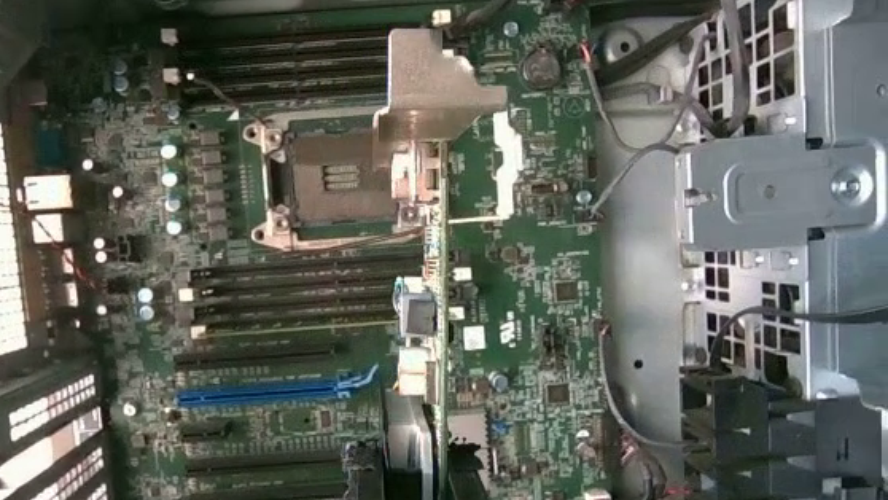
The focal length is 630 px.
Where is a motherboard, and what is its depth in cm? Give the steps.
Pixel: (295, 268)
Edge pixels: (96, 289), (597, 257)
Apparent span = sqrt((597 - 96)**2 + (289 - 257)**2) = 502 px
Physical span ~ 27.9 cm
Depth = focal length * physical span / apparent span = 630 * 27.9 / 502 = 35.0 cm
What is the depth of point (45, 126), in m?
0.337
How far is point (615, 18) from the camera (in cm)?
35.9
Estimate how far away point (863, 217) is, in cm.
27.5
